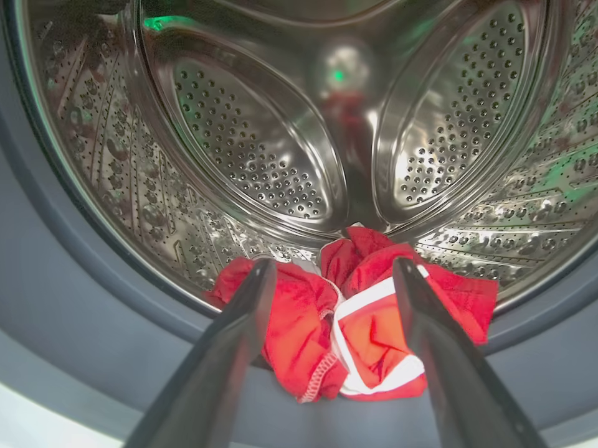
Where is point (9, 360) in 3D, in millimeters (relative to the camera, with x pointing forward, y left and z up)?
(128, 118, -56)

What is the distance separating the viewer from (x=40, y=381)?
0.13 meters

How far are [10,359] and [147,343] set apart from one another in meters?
0.06

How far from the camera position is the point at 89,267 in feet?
0.63

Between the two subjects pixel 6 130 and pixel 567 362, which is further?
pixel 6 130

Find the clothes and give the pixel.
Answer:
(302, 323)

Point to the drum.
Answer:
(246, 142)

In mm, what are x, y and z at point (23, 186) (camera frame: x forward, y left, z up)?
(177, 149, 20)

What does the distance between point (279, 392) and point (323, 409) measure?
0.03 metres

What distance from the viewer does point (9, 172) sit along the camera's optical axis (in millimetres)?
168

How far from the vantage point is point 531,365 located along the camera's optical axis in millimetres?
130

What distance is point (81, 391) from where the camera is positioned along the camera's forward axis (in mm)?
141

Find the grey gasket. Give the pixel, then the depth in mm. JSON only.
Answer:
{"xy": [27, 249], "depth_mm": 164}

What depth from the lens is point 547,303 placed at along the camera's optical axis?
134 millimetres

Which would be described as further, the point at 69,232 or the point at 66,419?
the point at 69,232

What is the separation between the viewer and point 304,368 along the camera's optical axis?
15.8 centimetres

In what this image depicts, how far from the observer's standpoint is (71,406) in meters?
0.13

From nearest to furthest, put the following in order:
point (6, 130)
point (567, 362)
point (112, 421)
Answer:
point (567, 362), point (112, 421), point (6, 130)

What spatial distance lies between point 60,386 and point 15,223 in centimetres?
8.5

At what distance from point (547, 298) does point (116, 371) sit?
0.22 metres
